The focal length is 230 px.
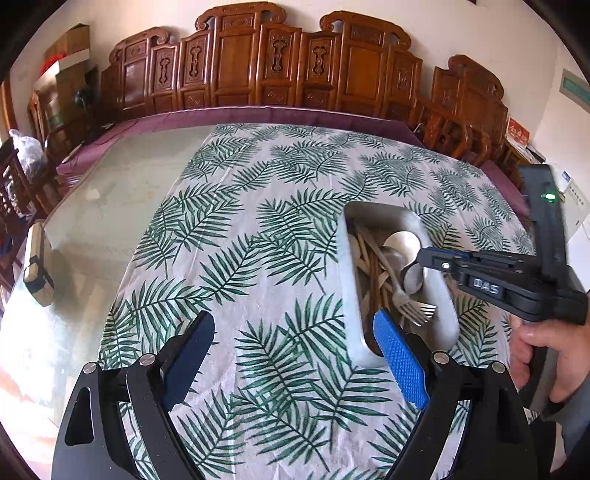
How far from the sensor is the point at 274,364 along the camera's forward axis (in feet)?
0.705

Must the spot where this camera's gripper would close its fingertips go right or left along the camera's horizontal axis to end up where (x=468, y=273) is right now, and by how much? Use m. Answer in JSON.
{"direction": "right", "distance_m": 0.129}

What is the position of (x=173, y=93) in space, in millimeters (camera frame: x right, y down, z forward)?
(-725, -942, 972)

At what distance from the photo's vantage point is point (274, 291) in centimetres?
26.9

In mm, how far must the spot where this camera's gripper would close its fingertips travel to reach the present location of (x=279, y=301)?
133

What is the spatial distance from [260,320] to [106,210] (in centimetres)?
39.1

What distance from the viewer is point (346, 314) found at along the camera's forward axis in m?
0.238

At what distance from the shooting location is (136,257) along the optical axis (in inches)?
10.95

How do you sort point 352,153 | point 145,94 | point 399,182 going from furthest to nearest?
point 145,94, point 352,153, point 399,182

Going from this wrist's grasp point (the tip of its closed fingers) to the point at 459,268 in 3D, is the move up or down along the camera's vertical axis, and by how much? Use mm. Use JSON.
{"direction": "up", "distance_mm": 21}

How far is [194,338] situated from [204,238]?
239 mm

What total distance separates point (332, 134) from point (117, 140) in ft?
2.422

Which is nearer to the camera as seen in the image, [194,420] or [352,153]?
[194,420]

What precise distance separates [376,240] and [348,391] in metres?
0.215

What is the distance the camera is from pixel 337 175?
43.4cm

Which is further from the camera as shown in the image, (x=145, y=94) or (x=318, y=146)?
(x=145, y=94)

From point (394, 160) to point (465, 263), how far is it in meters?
0.457

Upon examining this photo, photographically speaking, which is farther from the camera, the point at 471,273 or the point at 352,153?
the point at 352,153

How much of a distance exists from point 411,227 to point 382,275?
0.319 ft

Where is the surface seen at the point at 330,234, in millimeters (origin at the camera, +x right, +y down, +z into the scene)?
(53, -25, 331)

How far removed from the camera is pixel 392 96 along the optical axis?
975mm

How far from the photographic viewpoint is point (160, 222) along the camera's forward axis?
0.323 m

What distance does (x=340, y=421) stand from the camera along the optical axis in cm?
17.9

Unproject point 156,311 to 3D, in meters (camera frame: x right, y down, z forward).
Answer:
(-0.170, 0.074, 0.235)

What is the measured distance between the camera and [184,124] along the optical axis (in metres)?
0.855

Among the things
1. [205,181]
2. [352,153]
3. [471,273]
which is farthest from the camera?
[352,153]

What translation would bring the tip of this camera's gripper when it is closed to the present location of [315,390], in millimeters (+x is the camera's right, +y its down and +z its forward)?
(22, 107, 69)
